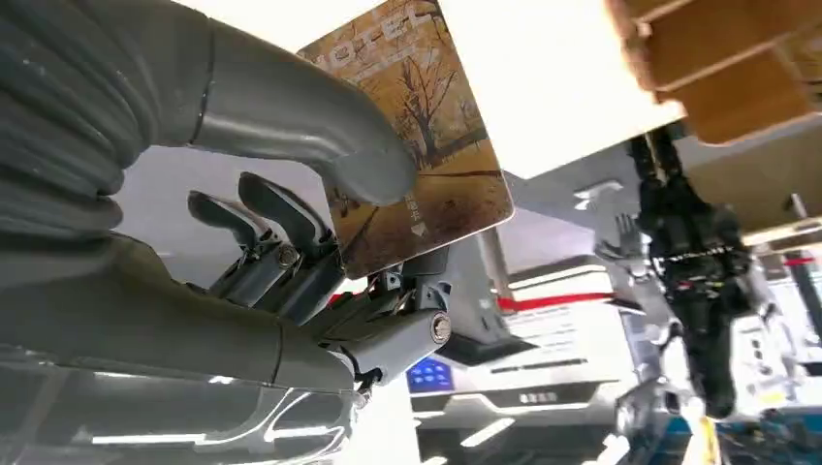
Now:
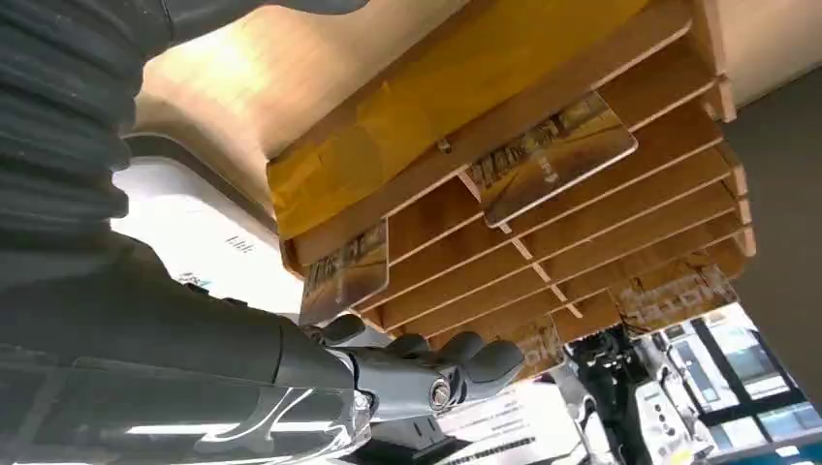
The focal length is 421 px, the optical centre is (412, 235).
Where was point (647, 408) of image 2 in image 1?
[741, 342]
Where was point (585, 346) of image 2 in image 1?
[680, 268]
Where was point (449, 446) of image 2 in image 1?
[511, 346]
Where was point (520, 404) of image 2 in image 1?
[575, 327]
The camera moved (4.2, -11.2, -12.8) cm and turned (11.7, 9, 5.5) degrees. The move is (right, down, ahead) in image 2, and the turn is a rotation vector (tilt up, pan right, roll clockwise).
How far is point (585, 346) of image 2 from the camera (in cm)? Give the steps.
Same point in image 1: (680, 268)
Lens distortion: small
Without the rotation = (680, 268) rotated by (-11.7, -9, -5.5) degrees = (607, 329)
Shift in x = 607 - 585 = 22 px
Pixels from centre = 607 - 412 = 195 px
Depth = (focal length × move right - pixels from centre × move ahead) / shift = (421 × 4.2 - 195 × (-12.8)) / 22 = (1768.2 - (-2496)) / 22 = 4264.2 / 22 = 193.8 cm
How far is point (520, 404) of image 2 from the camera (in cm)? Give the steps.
Same point in image 1: (575, 327)
Lens distortion: small
Without the rotation = (575, 327) rotated by (-11.7, -9, -5.5) degrees = (523, 402)
Shift in x = 523 - 520 = 3 px, too small to triangulate
Depth ≈ 690.7 cm
